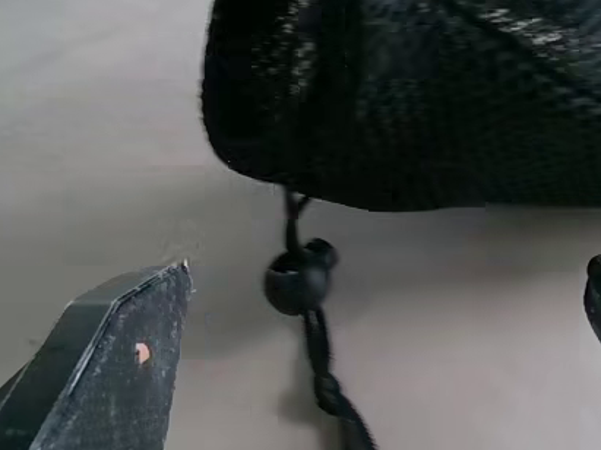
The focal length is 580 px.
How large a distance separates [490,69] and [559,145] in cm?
2.7

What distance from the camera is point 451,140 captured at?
128mm

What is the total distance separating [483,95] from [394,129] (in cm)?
2.1

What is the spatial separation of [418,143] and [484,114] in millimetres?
16

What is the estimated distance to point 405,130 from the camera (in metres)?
0.12

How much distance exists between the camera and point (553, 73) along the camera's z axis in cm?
12.1

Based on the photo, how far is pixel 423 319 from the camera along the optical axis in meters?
0.14

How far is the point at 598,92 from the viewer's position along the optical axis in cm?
12.4

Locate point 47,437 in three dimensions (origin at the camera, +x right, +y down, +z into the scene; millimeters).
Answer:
(-25, 21, 59)

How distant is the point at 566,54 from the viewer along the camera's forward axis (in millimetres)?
122

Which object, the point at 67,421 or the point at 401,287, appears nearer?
the point at 67,421

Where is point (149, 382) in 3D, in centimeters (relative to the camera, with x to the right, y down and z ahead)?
(-2.1, 2.2, 8.2)

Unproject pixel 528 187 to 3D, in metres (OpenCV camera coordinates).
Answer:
(0.057, -0.009, 0.141)

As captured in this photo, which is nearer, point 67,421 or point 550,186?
point 67,421

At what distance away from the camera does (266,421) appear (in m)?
0.13

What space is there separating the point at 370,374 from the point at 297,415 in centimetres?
2.0

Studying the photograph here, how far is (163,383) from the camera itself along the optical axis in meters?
0.09

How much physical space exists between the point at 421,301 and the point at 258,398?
48 millimetres

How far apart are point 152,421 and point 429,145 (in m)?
0.08

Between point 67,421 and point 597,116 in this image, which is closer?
point 67,421

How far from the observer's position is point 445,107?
0.12m
